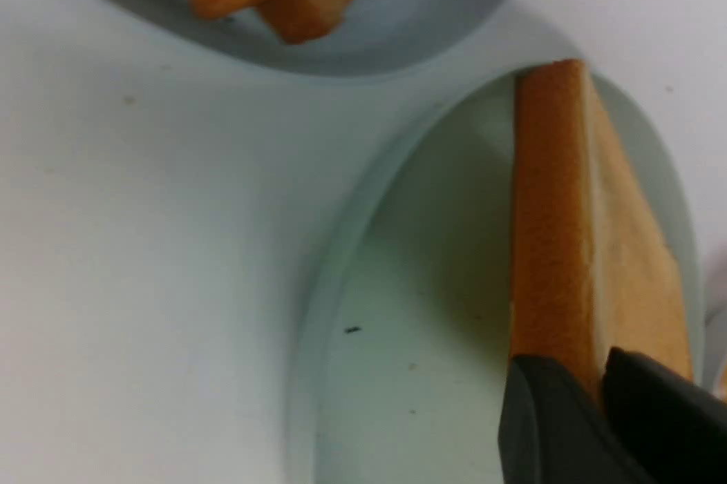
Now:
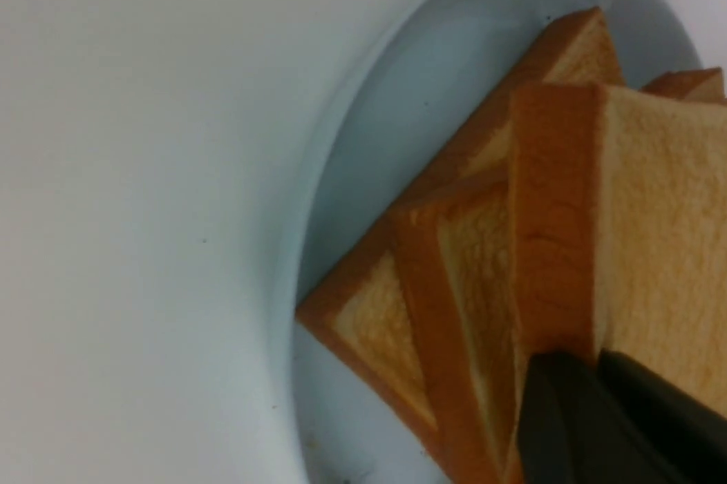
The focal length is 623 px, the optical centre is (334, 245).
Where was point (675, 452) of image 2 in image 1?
on the gripper
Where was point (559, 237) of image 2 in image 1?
moved
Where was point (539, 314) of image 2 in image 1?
moved
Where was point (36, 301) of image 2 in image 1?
out of view
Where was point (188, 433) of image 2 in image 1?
out of view
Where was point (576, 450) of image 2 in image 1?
on the gripper
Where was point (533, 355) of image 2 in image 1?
on the gripper
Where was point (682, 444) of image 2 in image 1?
on the gripper
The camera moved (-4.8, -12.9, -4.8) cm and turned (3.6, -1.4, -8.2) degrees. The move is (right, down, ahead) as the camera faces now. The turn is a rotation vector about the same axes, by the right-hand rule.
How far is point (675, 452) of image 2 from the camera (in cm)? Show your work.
In image 1: it moves with the camera, so can't triangulate
Estimated depth ≈ 8.8 cm
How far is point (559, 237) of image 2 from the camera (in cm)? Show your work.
In image 1: it moved, so can't triangulate
Estimated depth ≈ 11.0 cm
